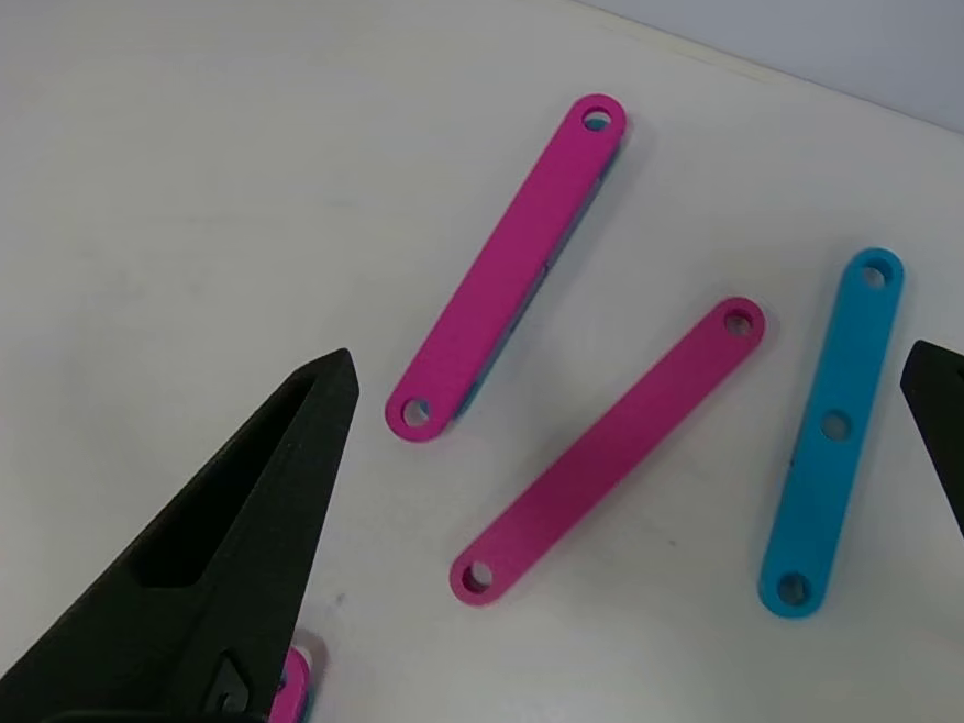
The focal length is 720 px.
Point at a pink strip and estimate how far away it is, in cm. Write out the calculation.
Pixel: (718, 343)
Edge pixels: (458, 597), (756, 307)
Span in the image = sqrt((756 - 458)**2 + (597 - 307)**2) = 416 px
True span ~ 12.9 cm
Distance = focal length * true span / span in the image = 720 * 12.9 / 416 = 22.3 cm
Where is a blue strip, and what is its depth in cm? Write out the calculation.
Pixel: (811, 513)
Edge pixels: (783, 617), (882, 248)
Span in the image = sqrt((882 - 783)**2 + (617 - 248)**2) = 382 px
True span ~ 11.8 cm
Distance = focal length * true span / span in the image = 720 * 11.8 / 382 = 22.2 cm
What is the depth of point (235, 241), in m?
0.253
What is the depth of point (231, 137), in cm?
26.2
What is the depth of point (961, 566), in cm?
21.3
